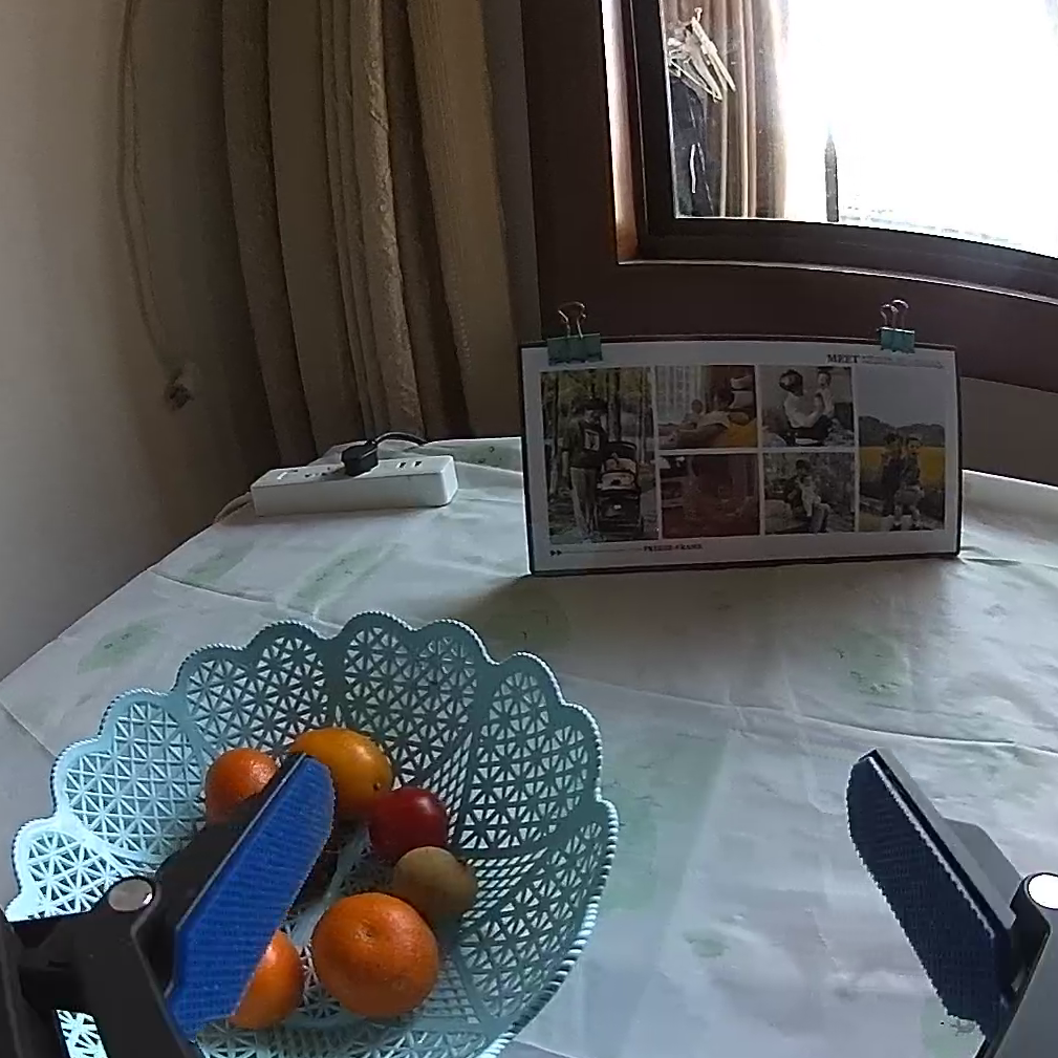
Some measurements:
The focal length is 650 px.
[request] Someone says the brown fruit seen at (431,878) is farther from the camera than the white power strip. Are they right?
[reply] no
[request] If the arm drove the camera straight at either of the white power strip or the brown fruit seen at (431,878) at the same speed, which would leave more time to stop before impact?
[reply] the white power strip
